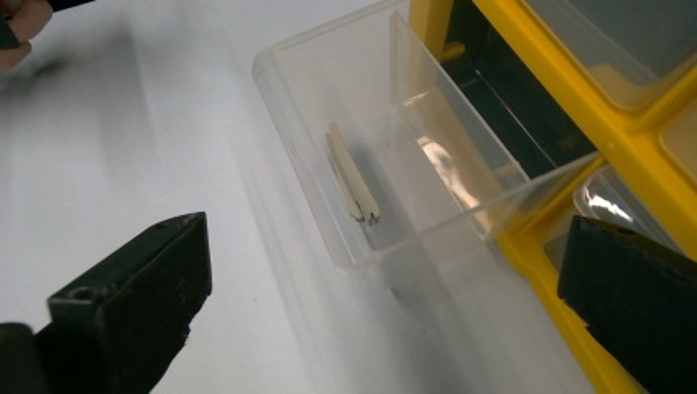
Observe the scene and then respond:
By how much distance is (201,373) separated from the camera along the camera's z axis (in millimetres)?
206

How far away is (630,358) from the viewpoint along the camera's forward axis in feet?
0.232

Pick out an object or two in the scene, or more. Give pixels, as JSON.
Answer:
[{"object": "clear drawer", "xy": [387, 140]}]

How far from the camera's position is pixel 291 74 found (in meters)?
0.188

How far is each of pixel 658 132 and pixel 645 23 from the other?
3.3 centimetres

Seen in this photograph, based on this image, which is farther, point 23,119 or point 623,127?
point 23,119

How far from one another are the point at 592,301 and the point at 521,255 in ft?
0.429

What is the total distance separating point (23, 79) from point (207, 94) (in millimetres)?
174

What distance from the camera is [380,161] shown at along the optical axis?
25.9 cm

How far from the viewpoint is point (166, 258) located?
7.0cm

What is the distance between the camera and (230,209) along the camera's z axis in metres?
0.251

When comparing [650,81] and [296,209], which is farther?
[296,209]

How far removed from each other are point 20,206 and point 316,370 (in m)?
0.248

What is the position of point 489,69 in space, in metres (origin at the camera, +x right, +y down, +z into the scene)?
(0.094, -0.085, 0.238)

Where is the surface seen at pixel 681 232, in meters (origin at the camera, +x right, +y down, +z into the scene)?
(0.102, 0.011, 0.109)

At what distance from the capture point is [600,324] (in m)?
0.077

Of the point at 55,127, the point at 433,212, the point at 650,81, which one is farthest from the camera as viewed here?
the point at 55,127

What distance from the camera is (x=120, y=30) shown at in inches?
13.40
